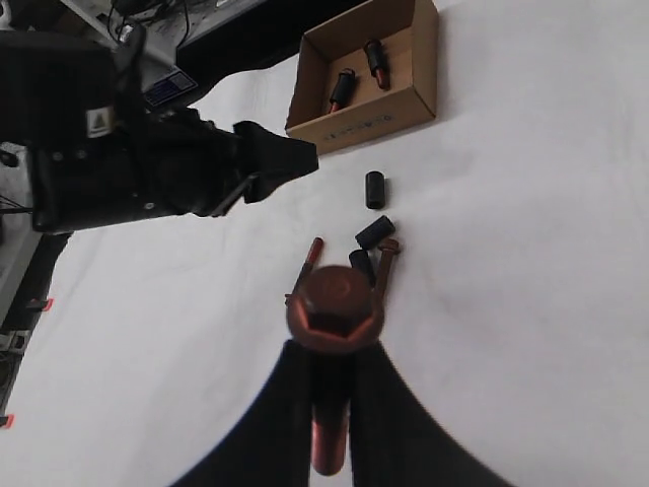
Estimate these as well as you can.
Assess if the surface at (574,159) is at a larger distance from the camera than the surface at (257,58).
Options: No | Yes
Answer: No
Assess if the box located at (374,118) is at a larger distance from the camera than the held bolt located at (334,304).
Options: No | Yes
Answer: Yes
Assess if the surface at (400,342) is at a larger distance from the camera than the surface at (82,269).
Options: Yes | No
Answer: No
